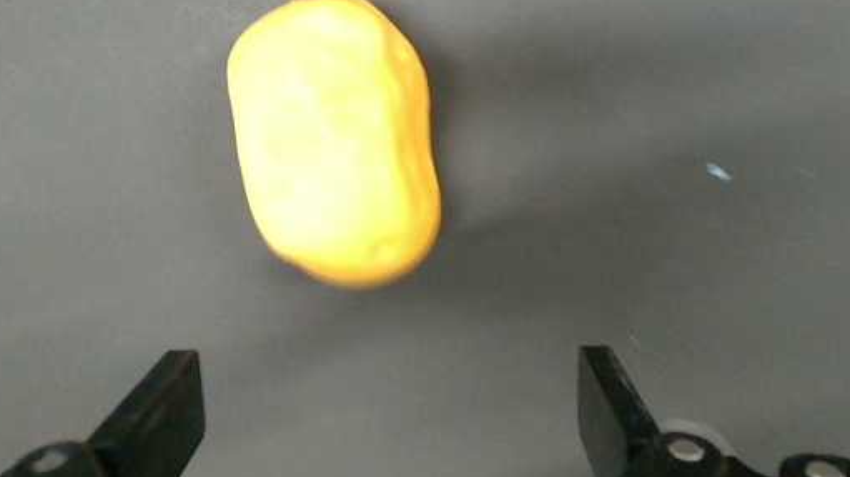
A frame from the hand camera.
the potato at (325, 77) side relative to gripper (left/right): left
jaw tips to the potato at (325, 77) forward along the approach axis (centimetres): 2.5
